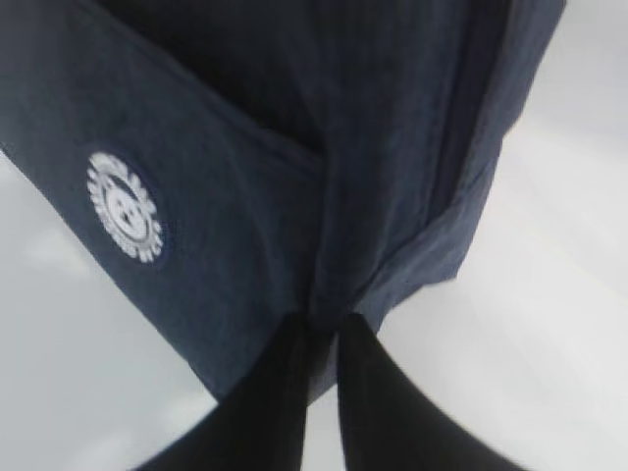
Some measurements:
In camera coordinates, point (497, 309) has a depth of 23.6 cm.
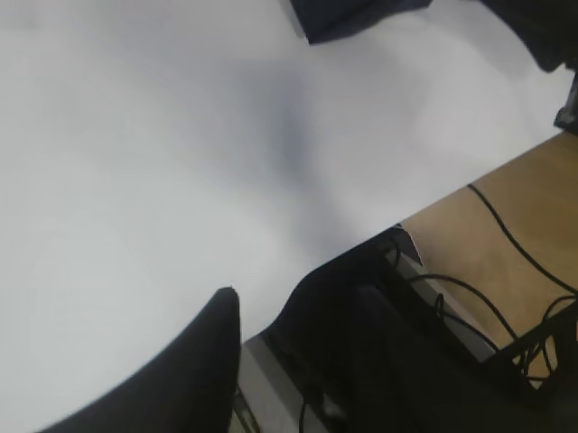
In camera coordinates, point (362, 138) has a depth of 38.4 cm.
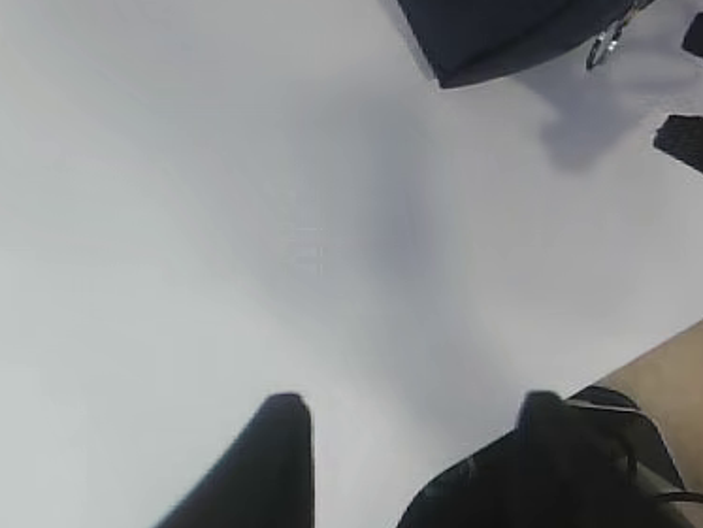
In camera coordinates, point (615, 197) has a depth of 45.2 cm.
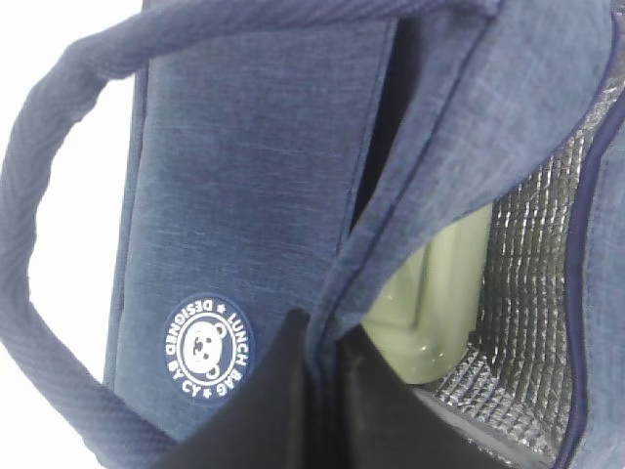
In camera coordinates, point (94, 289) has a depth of 23.9 cm.
